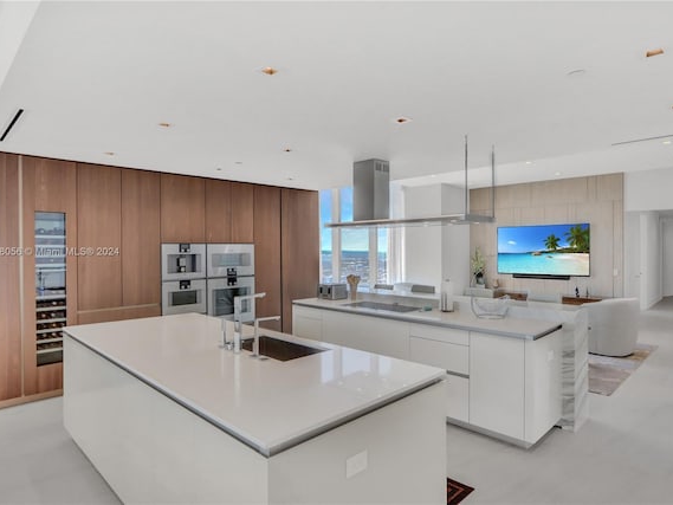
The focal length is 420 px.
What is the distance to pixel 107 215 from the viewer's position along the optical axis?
4.50 metres

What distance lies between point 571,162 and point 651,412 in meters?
4.09

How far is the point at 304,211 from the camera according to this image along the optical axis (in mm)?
6400

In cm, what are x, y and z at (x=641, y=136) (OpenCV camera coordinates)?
(246, -93, 333)

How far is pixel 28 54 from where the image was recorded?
1903mm

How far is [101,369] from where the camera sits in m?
2.60

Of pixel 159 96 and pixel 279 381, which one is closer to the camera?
pixel 279 381

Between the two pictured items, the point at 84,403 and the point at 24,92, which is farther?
the point at 84,403

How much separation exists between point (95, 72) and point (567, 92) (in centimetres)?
253

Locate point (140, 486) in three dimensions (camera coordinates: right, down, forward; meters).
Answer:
(-0.99, 1.18, 2.15)

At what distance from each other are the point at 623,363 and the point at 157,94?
18.7ft

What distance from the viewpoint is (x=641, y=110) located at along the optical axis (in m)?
2.69

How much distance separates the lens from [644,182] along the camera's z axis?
282 inches

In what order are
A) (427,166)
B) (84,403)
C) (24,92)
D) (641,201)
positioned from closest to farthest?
(24,92), (84,403), (427,166), (641,201)

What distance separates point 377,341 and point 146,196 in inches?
120

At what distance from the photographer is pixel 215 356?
236cm

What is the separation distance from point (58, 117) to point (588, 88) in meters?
3.30

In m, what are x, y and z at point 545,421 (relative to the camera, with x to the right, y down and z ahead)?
(1.55, 1.25, 3.08)

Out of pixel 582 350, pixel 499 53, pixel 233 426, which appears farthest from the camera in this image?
pixel 582 350

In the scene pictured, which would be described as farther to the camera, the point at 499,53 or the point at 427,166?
the point at 427,166

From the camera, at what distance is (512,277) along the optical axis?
884 cm

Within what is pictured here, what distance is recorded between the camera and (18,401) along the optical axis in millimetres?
3991

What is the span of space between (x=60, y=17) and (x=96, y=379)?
2043 millimetres
